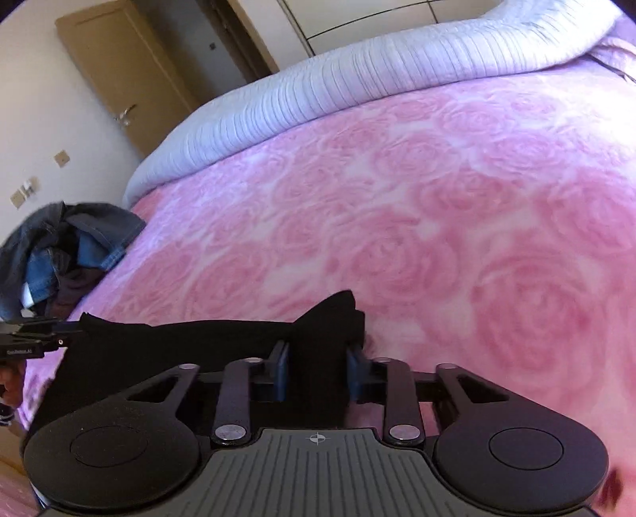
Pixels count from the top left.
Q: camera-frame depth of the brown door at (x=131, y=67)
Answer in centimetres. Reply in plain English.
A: Roughly 145.6 cm from the viewpoint.
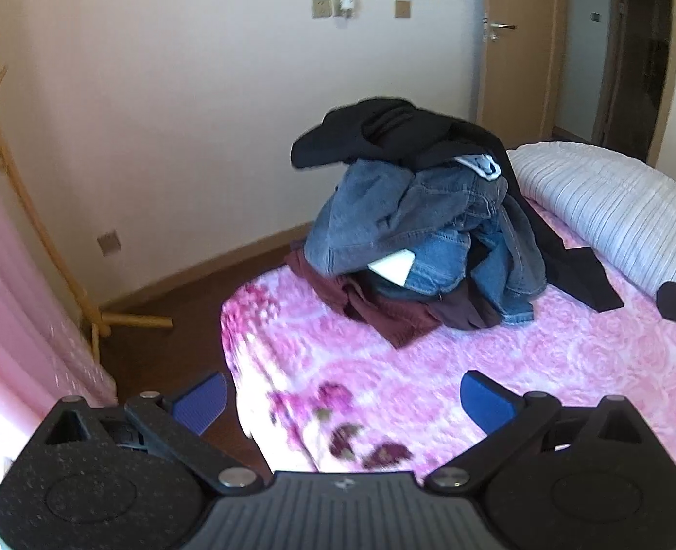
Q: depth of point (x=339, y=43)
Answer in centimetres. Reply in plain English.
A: Roughly 132.5 cm from the viewpoint.
